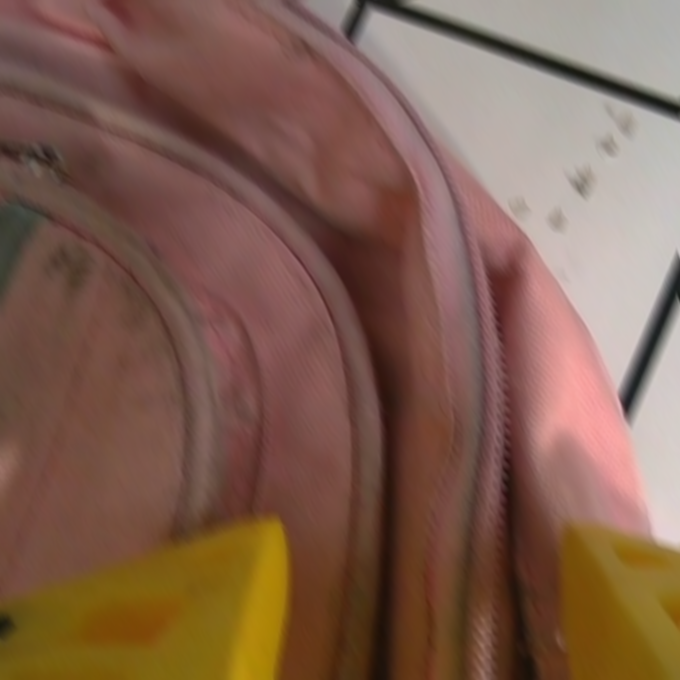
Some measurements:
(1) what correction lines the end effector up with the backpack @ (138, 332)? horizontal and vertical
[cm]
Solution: left: 5.0 cm, up: 2.0 cm
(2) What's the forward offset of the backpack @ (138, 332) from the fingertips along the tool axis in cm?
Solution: approximately 3.1 cm
